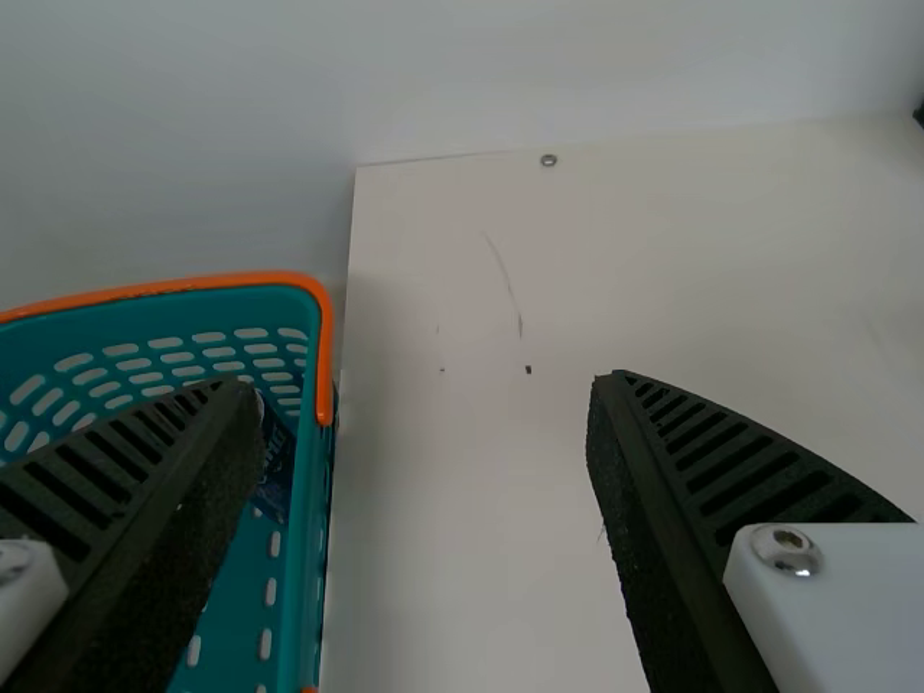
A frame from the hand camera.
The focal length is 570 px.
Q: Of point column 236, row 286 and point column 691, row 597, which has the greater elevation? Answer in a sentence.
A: Of point column 236, row 286 and point column 691, row 597, point column 691, row 597 is higher.
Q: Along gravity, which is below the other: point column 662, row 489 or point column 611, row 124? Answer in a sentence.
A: The one that's lower is point column 611, row 124.
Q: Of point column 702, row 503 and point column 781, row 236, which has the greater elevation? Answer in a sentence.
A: Of point column 702, row 503 and point column 781, row 236, point column 702, row 503 is higher.
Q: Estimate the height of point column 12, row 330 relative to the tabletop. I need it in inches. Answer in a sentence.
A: Point column 12, row 330 is 1.5 in above the tabletop.
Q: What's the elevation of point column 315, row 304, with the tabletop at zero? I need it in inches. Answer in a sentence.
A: Point column 315, row 304 is 2.2 in above the tabletop.
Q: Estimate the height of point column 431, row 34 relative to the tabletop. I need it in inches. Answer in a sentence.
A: Measured up from the tabletop, point column 431, row 34 is at 4.3 in.
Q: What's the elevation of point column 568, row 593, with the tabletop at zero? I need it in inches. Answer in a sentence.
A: Relative to the tabletop, the height of point column 568, row 593 is 0.0 in.
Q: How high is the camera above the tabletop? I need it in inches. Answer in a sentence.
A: The lens's height over the tabletop is 13.1 in.
